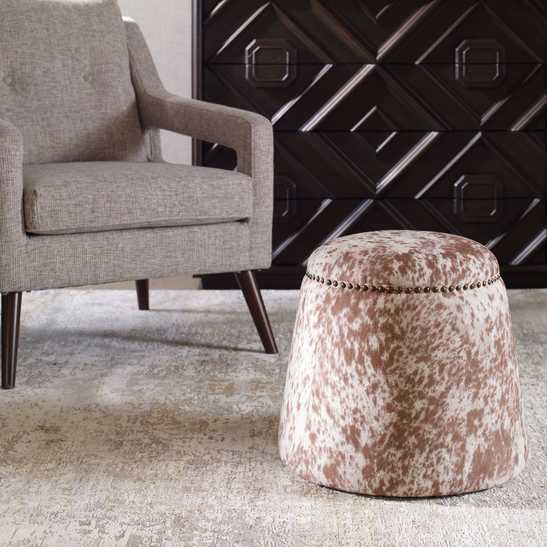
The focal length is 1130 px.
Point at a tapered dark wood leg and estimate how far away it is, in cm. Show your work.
Position in the image: (257, 308)
Edge pixels: (244, 271), (273, 353)
Span in the image = √((273 - 244)² + (353 - 271)²) = 87 px
Physical span ≈ 21.1 cm
Depth = focal length · physical span / span in the image = 1130 · 21.1 / 87 = 274.1 cm
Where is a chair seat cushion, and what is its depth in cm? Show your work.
Position in the image: (131, 196)
Edge pixels: (24, 197), (251, 194)
Span in the image = √((251 - 24)² + (197 - 194)²) = 227 px
Physical span ≈ 51.5 cm
Depth = focal length · physical span / span in the image = 1130 · 51.5 / 227 = 256.4 cm
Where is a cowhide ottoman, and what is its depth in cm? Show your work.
Position in the image: (404, 368)
Edge pixels: (397, 230), (410, 495)
Span in the image = √((410 - 397)² + (495 - 230)²) = 265 px
Physical span ≈ 47.0 cm
Depth = focal length · physical span / span in the image = 1130 · 47.0 / 265 = 200.4 cm
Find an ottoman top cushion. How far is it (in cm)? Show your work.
Position in the image: (404, 259)
Edge pixels: (309, 259), (496, 260)
Span in the image = √((496 - 309)² + (260 - 259)²) = 187 px
Physical span ≈ 33.6 cm
Depth = focal length · physical span / span in the image = 1130 · 33.6 / 187 = 203.0 cm
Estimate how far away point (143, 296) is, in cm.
318.7
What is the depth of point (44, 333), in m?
2.941
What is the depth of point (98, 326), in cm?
302.8
